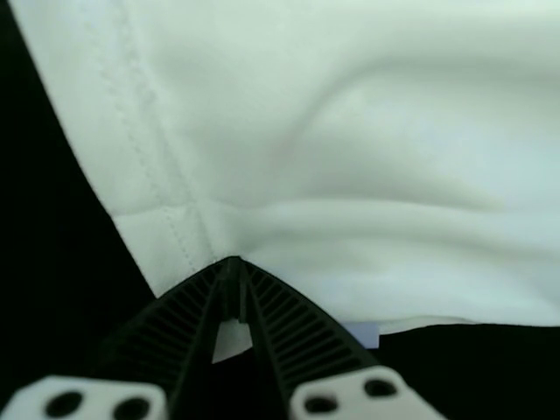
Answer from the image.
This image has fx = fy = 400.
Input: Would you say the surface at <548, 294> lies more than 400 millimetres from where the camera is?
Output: no
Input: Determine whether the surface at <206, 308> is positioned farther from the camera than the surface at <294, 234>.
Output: no
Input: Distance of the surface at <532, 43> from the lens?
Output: around 119 millimetres
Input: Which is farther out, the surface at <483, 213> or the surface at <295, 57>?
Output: the surface at <483, 213>
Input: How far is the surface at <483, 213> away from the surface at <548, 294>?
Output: around 51 millimetres
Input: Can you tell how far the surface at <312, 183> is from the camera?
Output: around 140 millimetres
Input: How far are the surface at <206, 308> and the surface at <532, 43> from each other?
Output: around 125 millimetres
